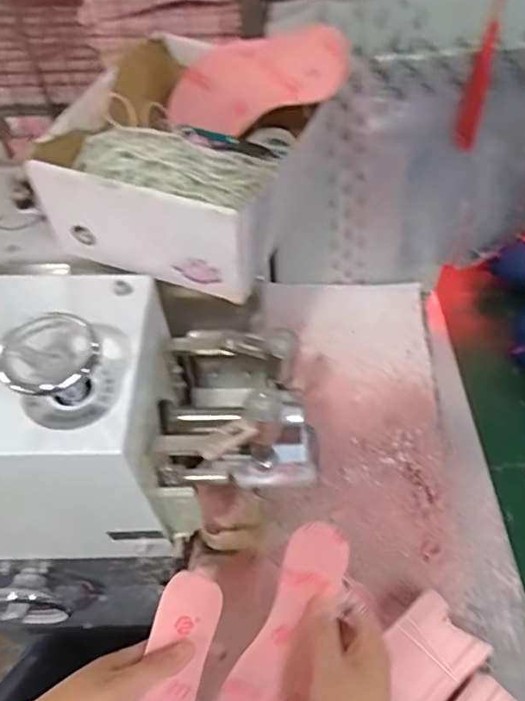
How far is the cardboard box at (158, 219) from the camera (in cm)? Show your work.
Edges: (52, 128), (255, 283)
True size ~ 22.9 cm
Size in the image = sqrt((255 - 52)**2 + (283 - 128)**2) = 255 px
Focal length ~ 560 px
Distance = focal length * true size / size in the image = 560 * 22.9 / 255 = 50.3 cm
